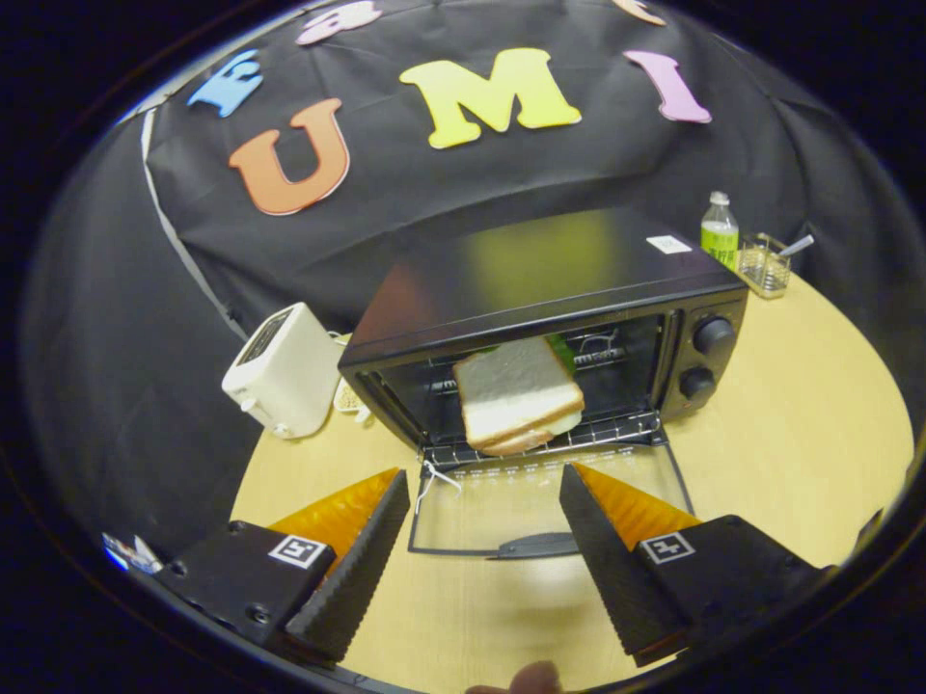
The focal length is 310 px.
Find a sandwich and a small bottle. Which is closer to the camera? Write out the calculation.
Sandwich: at (521, 396), depth ≈ 25.8 cm
Small bottle: at (719, 227), depth ≈ 33.3 cm
Compare the depths: 25.8 < 33.3
Closer to the camera: sandwich
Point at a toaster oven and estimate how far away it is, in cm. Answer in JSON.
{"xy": [594, 278], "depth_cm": 21.1}
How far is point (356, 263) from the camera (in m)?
0.653
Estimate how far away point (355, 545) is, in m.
0.074
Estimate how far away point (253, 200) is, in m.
0.493
